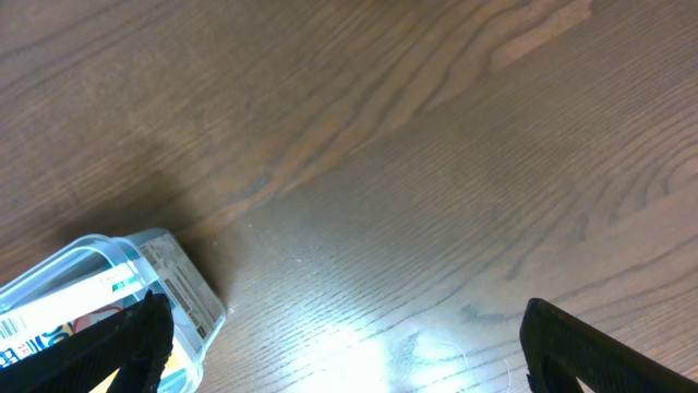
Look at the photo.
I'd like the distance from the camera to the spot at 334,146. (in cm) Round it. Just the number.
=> 32
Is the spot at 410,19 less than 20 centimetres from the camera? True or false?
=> false
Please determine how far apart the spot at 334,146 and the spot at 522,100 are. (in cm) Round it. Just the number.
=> 18
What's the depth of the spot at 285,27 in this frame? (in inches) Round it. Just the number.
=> 12
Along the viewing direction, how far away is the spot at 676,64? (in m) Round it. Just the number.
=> 0.31
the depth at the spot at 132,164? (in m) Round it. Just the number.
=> 0.33
